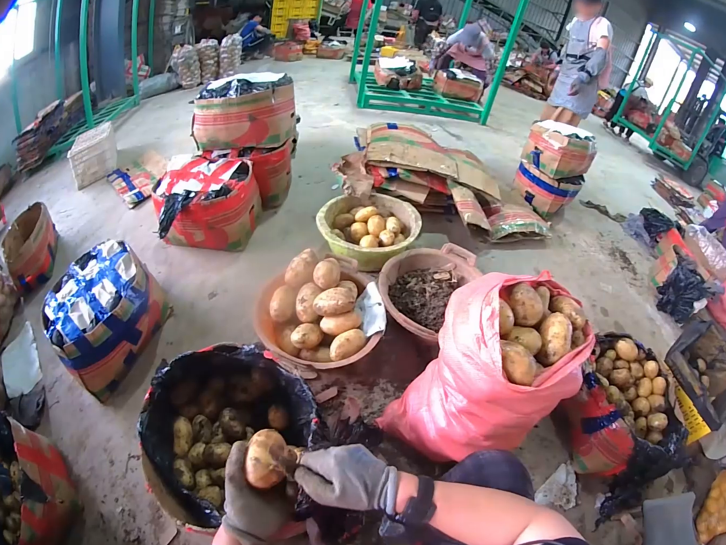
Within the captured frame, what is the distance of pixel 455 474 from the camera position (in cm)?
41.7

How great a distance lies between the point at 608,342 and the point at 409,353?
693mm

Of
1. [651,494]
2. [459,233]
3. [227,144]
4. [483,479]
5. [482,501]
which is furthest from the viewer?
[459,233]

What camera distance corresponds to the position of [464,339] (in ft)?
1.69

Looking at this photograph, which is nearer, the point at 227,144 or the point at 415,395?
the point at 415,395

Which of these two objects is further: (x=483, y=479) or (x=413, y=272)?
(x=413, y=272)

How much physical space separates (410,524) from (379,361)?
657mm

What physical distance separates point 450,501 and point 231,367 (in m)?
0.71

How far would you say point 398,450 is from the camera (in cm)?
79.6

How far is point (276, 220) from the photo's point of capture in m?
1.46

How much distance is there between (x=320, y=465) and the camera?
1.176ft

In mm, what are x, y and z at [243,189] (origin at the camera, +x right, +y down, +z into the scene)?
(-464, -320, 1184)

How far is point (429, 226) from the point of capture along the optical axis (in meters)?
1.59

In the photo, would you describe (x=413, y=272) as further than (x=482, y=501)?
Yes

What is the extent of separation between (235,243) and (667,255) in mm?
2340

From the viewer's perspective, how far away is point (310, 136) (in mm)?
2169

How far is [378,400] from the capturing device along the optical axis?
36.42 inches

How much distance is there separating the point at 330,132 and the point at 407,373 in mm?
1844

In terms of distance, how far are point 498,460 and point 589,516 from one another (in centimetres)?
76.7

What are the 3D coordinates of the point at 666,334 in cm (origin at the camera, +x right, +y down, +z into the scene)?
(161.3, 29.6, 119.0)

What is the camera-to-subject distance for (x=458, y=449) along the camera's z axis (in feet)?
2.19

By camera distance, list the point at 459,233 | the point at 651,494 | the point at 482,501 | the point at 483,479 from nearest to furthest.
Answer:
the point at 482,501 → the point at 483,479 → the point at 651,494 → the point at 459,233

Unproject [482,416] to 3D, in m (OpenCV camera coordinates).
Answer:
(0.235, 0.292, 0.591)
